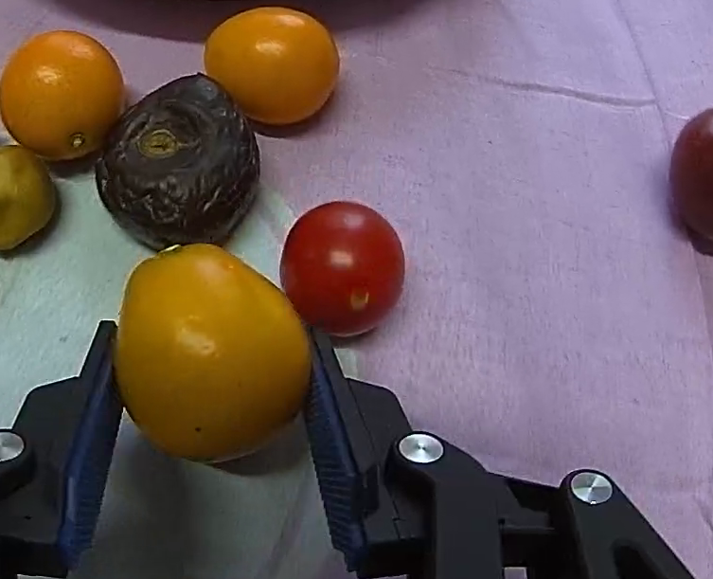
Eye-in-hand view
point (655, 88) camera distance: 20.1 cm
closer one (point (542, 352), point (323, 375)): point (323, 375)
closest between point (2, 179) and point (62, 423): point (62, 423)
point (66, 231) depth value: 14.4 cm
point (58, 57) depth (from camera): 13.2 cm
